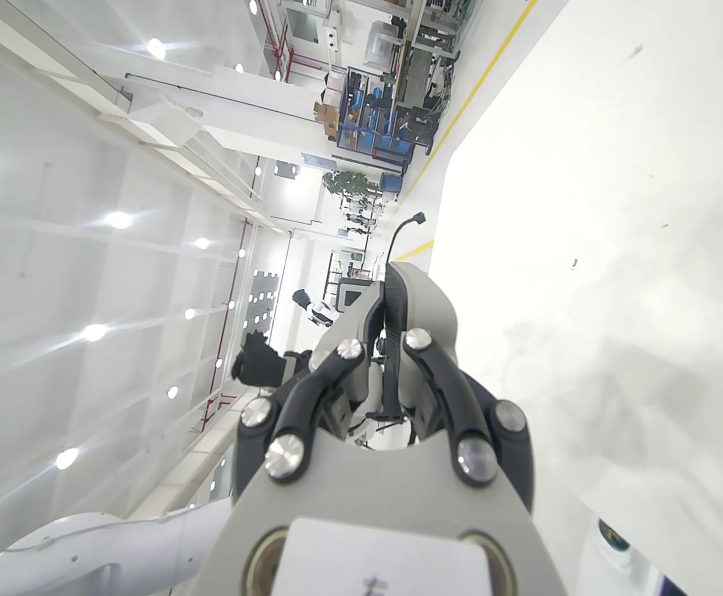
What's the length of the vector from the surface at (165, 483) to the surface at (306, 394)?
1. 12.5 feet 2. 6.0 feet 3. 54.3 feet 4. 26.1 feet
4. 26.1 feet
Which is closer to where the photo was taken from, the worktop at pixel (565, 170) or the surface at (165, 483)?
1. the worktop at pixel (565, 170) 2. the surface at (165, 483)
1. the worktop at pixel (565, 170)
depth from camera for the surface at (171, 348)
1. 4.5 feet 2. 17.4 feet 3. 7.0 feet 4. 11.1 feet
2. 17.4 feet
Can you tell if the surface at (567, 278) is closer to the camera than the surface at (255, 38)?
1. No 2. Yes
2. Yes
Who is nearer to the camera, the surface at (640, 96) or the surface at (306, 394)?
1. the surface at (306, 394) 2. the surface at (640, 96)
1. the surface at (306, 394)
Between the worktop at pixel (565, 170) and the surface at (171, 348), what's the distance?
1. 45.2 feet 2. 23.1 feet
2. 23.1 feet
